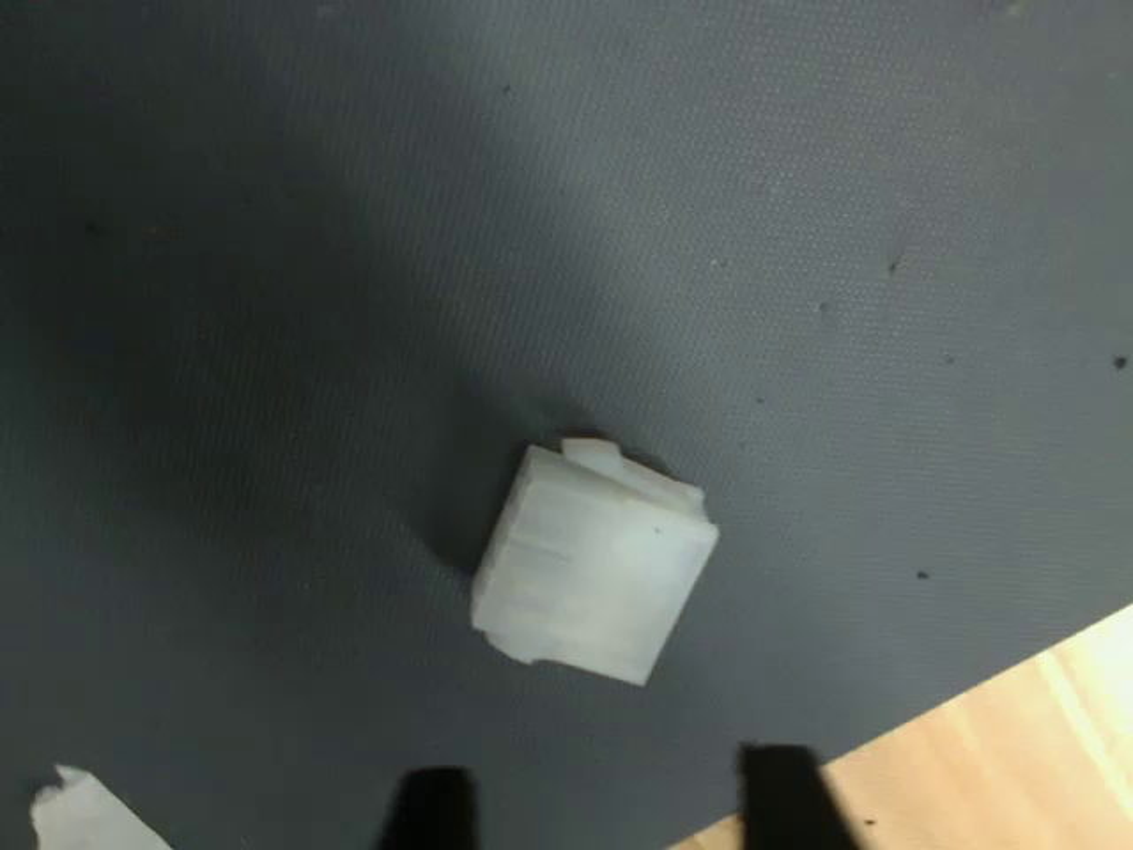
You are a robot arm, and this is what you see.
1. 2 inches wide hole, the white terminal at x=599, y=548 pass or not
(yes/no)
Yes
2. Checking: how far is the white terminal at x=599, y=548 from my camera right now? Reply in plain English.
In camera coordinates, the white terminal at x=599, y=548 has a depth of 0.137 metres.
